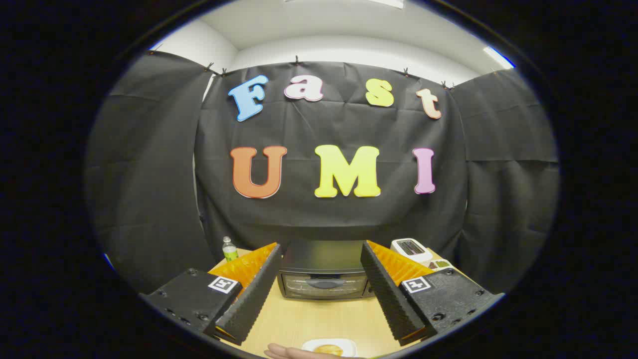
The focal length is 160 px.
Camera-to-toaster oven seen at x=324, y=274 range?
a) 375 mm
b) 605 mm
a
What distance is the point at x=235, y=238 from the camera at?
a) 775 mm
b) 2453 mm
c) 1379 mm
a
From where this photo was taken, how far away is the point at x=428, y=247?
a) 439 mm
b) 799 mm
b
In three-dimensional space, how far apart are the point at x=410, y=198 and the toaster oven seen at x=324, y=274?
a) 306 mm
b) 1443 mm
c) 665 mm
c
From the camera, how far is the point at x=304, y=191?
a) 503 mm
b) 1243 mm
c) 791 mm
c
What depth would a depth sensor at the camera report for the point at x=410, y=198?
a) 233 mm
b) 528 mm
c) 794 mm
d) 351 mm
c
distance camera the point at x=269, y=170
a) 791 mm
b) 409 mm
c) 2968 mm
d) 1532 mm
a
